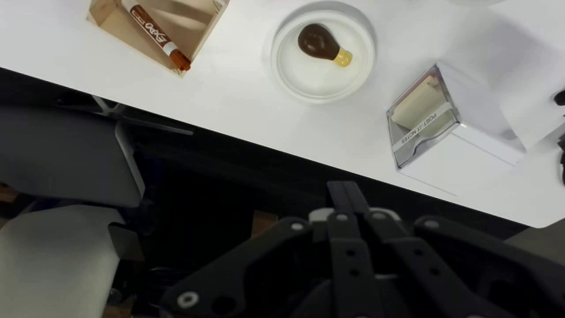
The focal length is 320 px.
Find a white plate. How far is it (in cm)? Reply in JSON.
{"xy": [318, 82], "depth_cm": 51.5}
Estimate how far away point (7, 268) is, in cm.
98.4
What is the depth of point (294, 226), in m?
0.12
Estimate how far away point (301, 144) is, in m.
0.63
